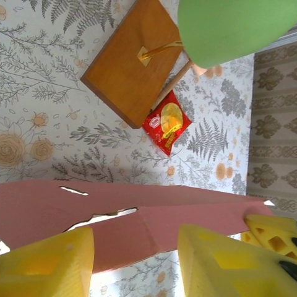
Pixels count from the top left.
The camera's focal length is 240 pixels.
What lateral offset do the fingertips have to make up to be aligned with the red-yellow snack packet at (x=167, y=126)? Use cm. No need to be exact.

6 centimeters right, approximately.

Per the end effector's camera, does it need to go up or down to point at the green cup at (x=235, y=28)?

Up, toward the green cup at (x=235, y=28).

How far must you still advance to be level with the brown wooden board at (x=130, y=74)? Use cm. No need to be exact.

32 centimeters along the approach axis.

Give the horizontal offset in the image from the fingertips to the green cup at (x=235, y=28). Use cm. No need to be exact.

Just about 9 centimeters right.

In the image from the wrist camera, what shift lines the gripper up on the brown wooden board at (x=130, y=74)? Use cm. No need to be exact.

The move is 1 centimeter left and 1 centimeter up.

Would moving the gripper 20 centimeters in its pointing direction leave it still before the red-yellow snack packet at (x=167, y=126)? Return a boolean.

true

